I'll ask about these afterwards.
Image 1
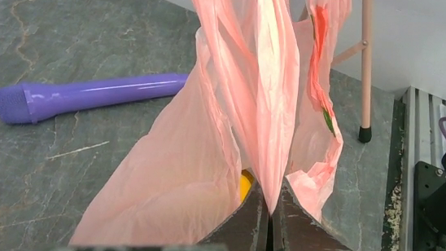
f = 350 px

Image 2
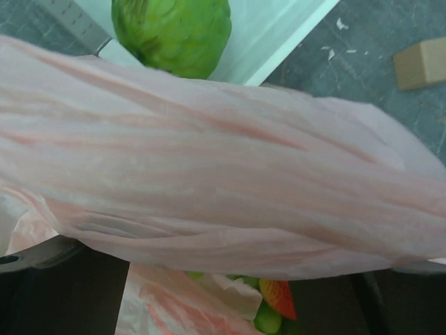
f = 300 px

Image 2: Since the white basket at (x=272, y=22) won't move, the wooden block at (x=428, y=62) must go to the left in the image to meet it.
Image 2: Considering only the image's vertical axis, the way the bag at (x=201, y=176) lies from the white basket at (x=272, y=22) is down.
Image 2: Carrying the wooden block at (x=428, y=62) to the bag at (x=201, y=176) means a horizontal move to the left in the frame.
